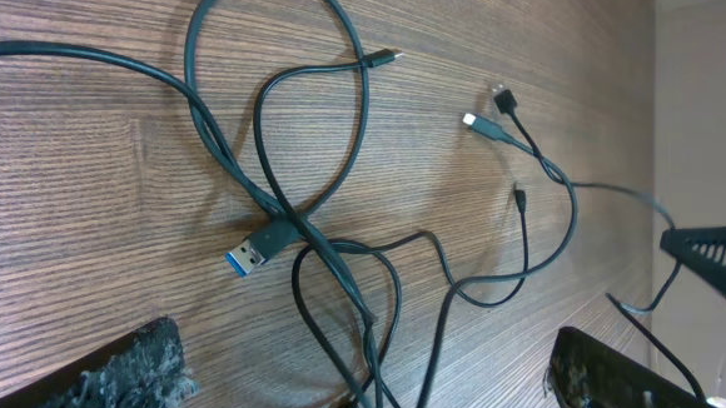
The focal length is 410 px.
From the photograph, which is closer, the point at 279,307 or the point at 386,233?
the point at 279,307

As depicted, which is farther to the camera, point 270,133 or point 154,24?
point 270,133

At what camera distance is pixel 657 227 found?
2.580ft

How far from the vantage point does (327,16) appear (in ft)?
0.719

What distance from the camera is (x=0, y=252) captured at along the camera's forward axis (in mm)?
132

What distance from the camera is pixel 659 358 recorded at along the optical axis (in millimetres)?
811

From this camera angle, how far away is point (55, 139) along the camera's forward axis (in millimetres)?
141

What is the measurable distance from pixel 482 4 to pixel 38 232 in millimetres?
330

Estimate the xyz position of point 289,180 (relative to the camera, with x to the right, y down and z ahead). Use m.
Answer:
(-0.037, -0.012, 0.206)

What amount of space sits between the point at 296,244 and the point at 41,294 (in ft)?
0.340

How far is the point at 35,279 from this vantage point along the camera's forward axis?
5.46 inches

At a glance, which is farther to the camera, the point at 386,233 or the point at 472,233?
the point at 472,233

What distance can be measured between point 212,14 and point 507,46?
273 mm

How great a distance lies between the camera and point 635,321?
2.333 feet

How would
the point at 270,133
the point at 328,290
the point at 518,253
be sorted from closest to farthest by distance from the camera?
the point at 270,133 → the point at 328,290 → the point at 518,253

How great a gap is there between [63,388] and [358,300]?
0.608 ft

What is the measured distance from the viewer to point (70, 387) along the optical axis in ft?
0.207

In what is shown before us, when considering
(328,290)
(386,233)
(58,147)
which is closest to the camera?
(58,147)

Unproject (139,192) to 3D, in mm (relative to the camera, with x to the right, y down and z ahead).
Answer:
(-87, -5, 160)

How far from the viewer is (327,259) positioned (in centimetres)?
22.2

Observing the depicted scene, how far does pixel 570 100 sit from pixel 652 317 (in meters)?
0.601

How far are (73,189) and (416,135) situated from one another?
0.194m

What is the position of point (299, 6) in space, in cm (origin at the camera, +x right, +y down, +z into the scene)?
(-3.2, -10.1, 20.7)
